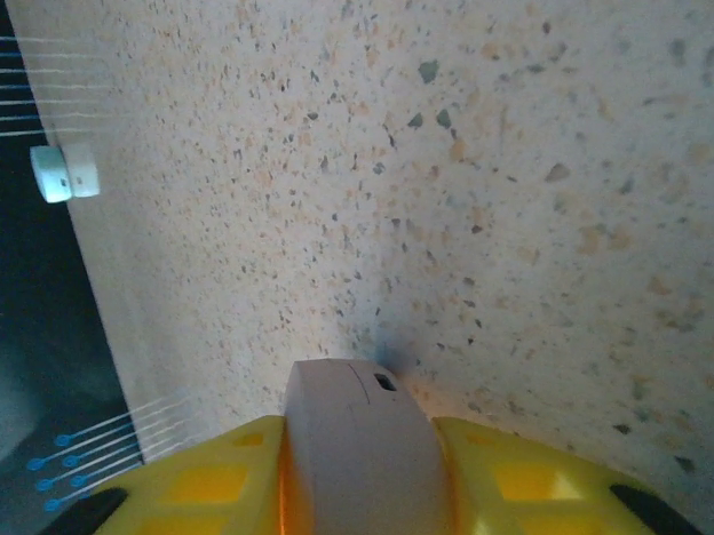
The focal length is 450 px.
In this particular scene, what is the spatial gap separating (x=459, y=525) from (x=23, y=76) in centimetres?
72.6

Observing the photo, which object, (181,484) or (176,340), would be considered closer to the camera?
(181,484)

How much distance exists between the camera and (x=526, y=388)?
0.080 m

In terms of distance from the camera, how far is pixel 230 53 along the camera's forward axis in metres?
0.132

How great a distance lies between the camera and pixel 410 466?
0.073 m

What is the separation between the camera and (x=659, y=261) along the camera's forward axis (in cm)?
5.8

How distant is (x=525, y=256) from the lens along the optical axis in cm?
7.3

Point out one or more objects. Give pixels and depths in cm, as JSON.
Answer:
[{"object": "light blue case", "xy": [62, 173], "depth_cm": 45.9}]

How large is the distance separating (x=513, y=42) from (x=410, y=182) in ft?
0.102

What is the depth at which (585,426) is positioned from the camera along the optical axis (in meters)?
0.072

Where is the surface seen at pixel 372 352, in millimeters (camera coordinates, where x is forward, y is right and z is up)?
(115, 4, -22)

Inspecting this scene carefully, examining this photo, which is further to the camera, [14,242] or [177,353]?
[14,242]

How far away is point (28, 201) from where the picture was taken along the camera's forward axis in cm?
59.1

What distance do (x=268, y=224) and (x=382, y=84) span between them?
0.067m

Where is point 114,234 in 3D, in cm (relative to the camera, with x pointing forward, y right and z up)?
(35.3, -19.1, 2.6)

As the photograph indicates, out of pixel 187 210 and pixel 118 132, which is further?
pixel 118 132

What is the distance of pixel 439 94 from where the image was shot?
0.257ft

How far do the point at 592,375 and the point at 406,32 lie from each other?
0.066 metres
